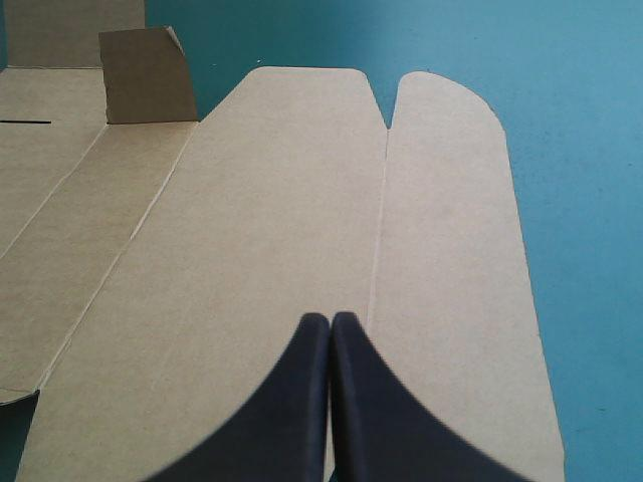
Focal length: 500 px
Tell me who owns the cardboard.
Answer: The photo can't show who owns the cardboard.
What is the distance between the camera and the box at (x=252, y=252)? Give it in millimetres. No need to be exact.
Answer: The distance between the lens and the box at (x=252, y=252) is 361 millimetres.
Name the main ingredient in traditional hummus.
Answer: Chickpeas
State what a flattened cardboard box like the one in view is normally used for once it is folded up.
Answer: It is normally used for packing, storing or shipping things.
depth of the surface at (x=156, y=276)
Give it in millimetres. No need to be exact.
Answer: The camera is separated from the surface at (x=156, y=276) by 349 millimetres.
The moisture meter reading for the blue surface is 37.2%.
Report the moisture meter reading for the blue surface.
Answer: The moisture meter reading for the blue surface is 37.2%.
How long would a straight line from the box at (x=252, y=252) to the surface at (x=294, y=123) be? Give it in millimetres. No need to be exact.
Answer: distance from the box at (x=252, y=252) to the surface at (x=294, y=123) is roughly 166 millimetres
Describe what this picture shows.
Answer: An unfolded piece of brown cardboard with creases and rounded flaps lies on a blue surface, with dark pointed gripper fingers at the bottom edge.
